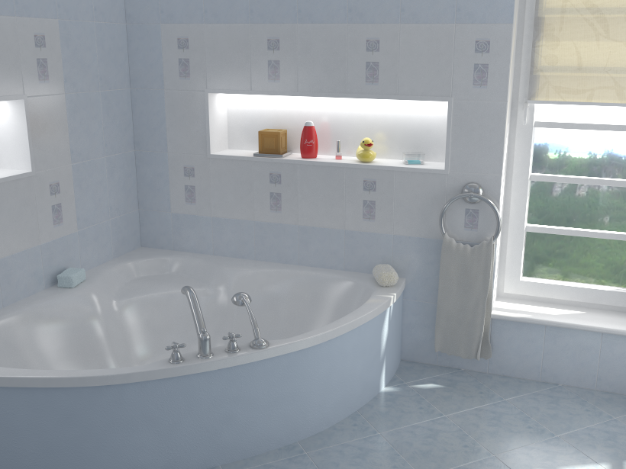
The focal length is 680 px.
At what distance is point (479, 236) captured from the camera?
125 inches

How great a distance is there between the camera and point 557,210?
3218 mm

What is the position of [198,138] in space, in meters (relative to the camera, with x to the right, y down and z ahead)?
(-0.60, -0.51, 3.60)

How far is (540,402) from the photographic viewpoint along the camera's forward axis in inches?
120

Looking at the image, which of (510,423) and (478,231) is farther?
(478,231)

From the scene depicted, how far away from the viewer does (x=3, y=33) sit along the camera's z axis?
2.86 metres

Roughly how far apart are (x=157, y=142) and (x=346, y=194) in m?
1.10

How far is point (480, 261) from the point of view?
123 inches

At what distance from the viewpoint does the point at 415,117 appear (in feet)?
11.0

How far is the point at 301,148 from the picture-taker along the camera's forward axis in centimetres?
346

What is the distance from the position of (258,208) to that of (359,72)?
90cm

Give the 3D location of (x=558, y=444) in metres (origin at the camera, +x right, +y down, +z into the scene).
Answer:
(1.00, 0.86, 2.72)

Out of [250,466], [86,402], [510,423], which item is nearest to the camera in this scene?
[86,402]

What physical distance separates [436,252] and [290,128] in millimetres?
1023

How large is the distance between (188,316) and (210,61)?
1.30 meters

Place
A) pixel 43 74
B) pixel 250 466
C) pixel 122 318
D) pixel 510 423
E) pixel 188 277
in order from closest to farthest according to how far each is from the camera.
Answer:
pixel 250 466
pixel 510 423
pixel 43 74
pixel 122 318
pixel 188 277

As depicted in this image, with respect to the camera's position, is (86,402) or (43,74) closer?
(86,402)

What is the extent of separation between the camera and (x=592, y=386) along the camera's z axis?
3162 millimetres

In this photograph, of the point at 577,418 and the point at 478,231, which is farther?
the point at 478,231

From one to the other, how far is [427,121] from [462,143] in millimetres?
291

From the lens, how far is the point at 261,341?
2594mm

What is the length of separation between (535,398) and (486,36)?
1658 millimetres

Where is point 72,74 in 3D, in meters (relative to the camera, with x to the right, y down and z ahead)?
(-1.14, -0.76, 3.26)
